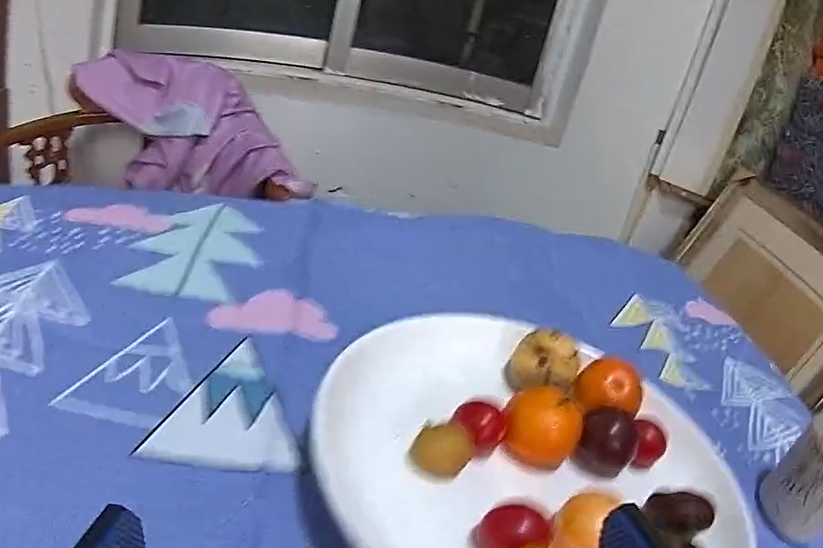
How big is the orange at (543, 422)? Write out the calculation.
Actual span ≈ 4.5 cm
Endpoints: (541, 468), (546, 386)
Span in the image = √((546 - 541)² + (468 - 386)²) = 82 px
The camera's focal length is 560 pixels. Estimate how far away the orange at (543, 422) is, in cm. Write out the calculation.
Depth = focal length × actual span / span in the image = 560 × 4.5 / 82 = 30.7 cm
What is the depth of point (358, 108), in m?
1.217
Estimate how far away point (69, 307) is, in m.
0.341
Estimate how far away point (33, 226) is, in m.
0.406
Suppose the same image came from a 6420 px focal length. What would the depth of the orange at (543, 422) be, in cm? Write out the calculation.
Depth = focal length × actual span / span in the image = 6420 × 4.5 / 82 = 352.3 cm
